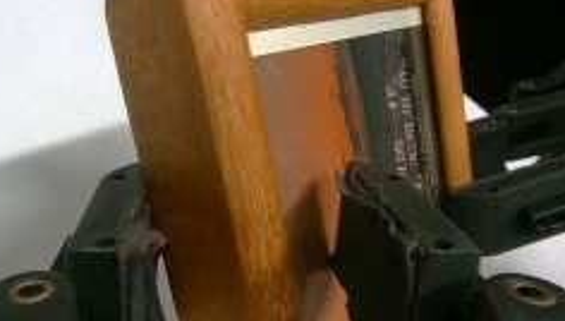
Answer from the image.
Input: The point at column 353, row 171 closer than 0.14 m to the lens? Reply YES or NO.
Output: YES
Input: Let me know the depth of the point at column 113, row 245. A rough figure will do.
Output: around 0.07 m
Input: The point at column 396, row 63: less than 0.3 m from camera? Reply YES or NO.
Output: YES
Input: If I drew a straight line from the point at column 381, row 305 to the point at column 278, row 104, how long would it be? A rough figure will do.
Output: around 0.04 m
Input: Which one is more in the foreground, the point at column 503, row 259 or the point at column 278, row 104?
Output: the point at column 278, row 104
